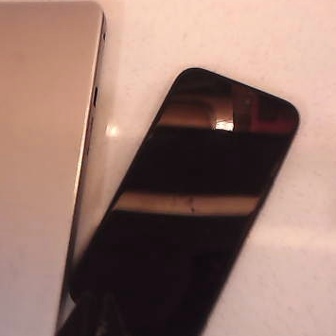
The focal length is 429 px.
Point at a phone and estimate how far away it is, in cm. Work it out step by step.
Position in the image: (190, 213)
Opposite edges: (124, 178), (243, 238)
Size in the image = √((243 - 124)² + (238 - 178)²) = 133 px
Physical size ≈ 7.8 cm
Distance from the camera = focal length × physical size / size in the image = 429 × 7.8 / 133 = 25.2 cm
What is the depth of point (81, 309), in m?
0.090
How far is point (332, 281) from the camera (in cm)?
23.6
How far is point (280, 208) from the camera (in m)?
0.252
